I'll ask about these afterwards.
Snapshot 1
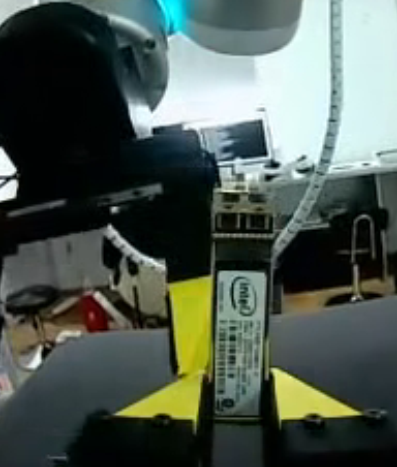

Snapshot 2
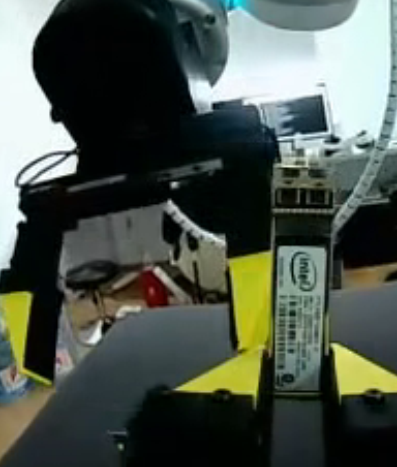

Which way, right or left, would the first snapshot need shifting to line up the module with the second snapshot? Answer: Right.
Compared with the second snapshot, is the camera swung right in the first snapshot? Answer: Yes.
